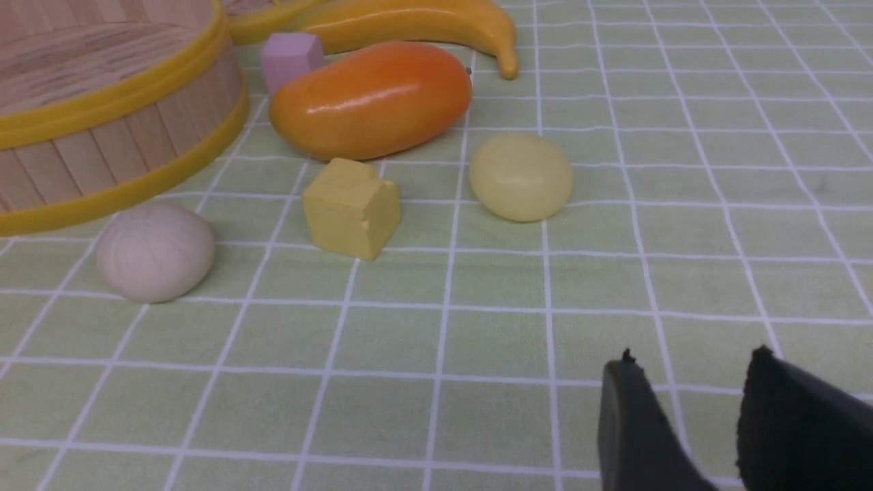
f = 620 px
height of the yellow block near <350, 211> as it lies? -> 3.6 centimeters
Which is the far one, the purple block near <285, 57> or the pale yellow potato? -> the purple block
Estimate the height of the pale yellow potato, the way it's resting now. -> 3.7 centimeters
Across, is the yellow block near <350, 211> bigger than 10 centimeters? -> nope
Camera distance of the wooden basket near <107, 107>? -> 32.1 centimeters
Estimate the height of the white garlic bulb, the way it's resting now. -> 3.9 centimeters
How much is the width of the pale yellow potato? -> 5.5 centimeters
